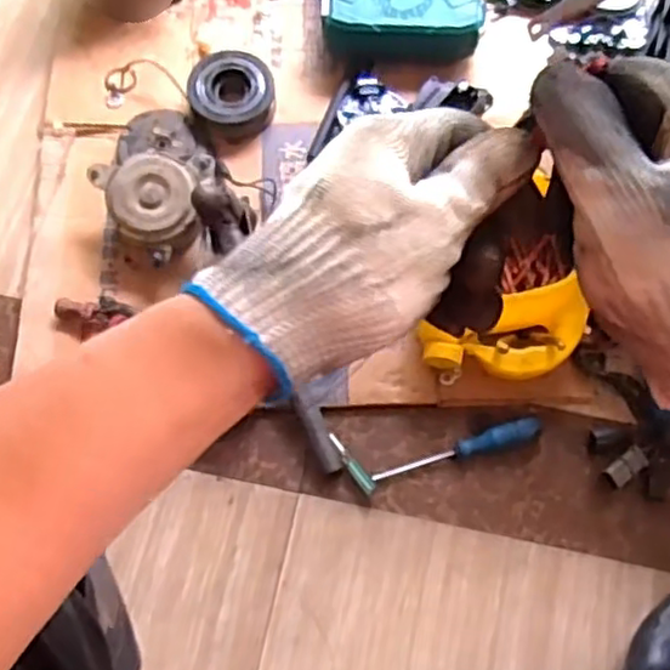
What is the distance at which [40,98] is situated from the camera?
1019 millimetres

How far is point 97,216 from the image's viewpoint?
95.3cm

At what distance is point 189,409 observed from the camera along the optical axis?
0.879 feet

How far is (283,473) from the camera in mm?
826

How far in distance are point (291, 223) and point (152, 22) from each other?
902 millimetres

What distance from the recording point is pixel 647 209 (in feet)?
0.829

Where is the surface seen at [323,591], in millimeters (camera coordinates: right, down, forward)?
(-11, 264, 780)

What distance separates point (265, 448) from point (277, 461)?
20mm

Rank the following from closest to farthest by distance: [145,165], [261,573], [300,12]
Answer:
[261,573] → [145,165] → [300,12]

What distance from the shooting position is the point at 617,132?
0.265 meters

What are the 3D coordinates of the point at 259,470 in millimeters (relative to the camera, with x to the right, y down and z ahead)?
(-81, 147, 831)

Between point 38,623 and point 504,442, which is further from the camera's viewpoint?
point 504,442

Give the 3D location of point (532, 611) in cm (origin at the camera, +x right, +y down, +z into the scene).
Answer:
(20.4, 28.5, 77.4)

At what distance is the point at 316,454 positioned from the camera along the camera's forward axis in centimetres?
82.1

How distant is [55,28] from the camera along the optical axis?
3.500ft

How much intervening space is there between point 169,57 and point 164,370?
87.3cm

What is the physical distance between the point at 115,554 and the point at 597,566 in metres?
0.503

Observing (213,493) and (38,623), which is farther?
(213,493)

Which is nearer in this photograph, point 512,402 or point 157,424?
point 157,424

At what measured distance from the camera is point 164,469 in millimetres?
276

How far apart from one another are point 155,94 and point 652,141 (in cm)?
85.2

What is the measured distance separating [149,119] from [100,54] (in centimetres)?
13.4

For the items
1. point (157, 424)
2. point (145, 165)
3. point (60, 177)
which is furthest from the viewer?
point (60, 177)
